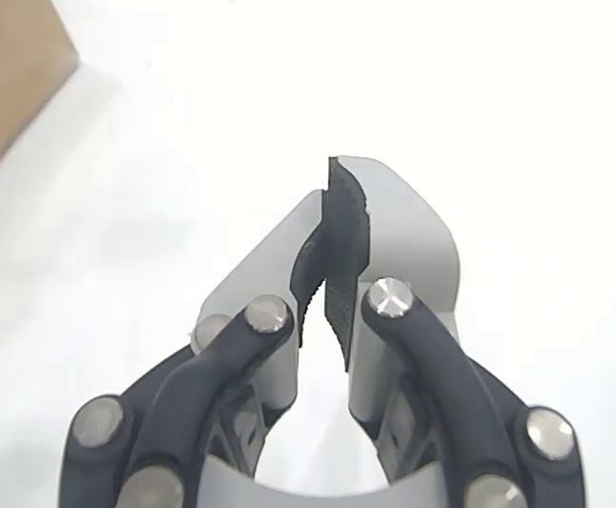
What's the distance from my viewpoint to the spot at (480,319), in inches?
Around 9.7 inches
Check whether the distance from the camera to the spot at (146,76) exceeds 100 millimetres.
Yes
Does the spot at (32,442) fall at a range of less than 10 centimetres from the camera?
No
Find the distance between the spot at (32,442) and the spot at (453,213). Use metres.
Around 0.243 metres
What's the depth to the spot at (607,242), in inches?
Around 10.5 inches
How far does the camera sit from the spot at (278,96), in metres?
Around 0.311 metres
